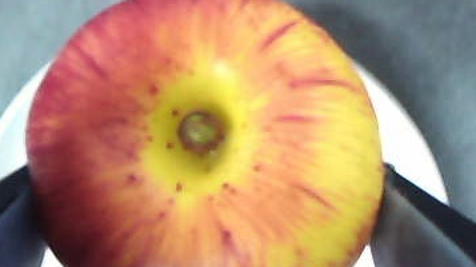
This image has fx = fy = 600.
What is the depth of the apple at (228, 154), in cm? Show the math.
Actual size ≈ 6.2 cm
Opposite edges: (32, 181), (377, 134)
Size in pixels = √((377 − 32)² + (181 − 134)²) = 348 px
Distance = focal length × actual size ÷ size in pixels = 600 × 6.2 ÷ 348 = 10.7 cm
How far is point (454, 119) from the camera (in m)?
0.262
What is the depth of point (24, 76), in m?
0.275
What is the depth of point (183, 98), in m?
0.106
